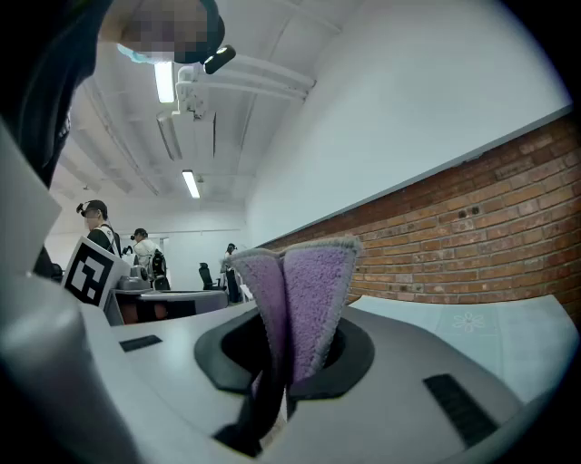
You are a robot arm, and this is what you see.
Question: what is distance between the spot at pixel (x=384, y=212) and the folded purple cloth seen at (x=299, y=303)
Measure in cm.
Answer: Approx. 93.5 cm.

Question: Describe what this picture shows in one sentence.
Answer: A fisheye view shows a dark gripper holding a purple cloth above a grey surface, in a white room with a brick wall and several people in the background.

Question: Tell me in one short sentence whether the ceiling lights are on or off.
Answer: The ceiling lights are on.

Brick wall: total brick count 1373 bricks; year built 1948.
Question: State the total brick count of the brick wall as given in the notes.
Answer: 1373 bricks

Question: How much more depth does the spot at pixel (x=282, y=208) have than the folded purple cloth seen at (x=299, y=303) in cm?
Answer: Approx. 171.0 cm.

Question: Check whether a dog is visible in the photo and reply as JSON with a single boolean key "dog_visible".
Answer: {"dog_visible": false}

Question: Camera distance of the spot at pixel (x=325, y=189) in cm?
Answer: Approx. 106.3 cm.

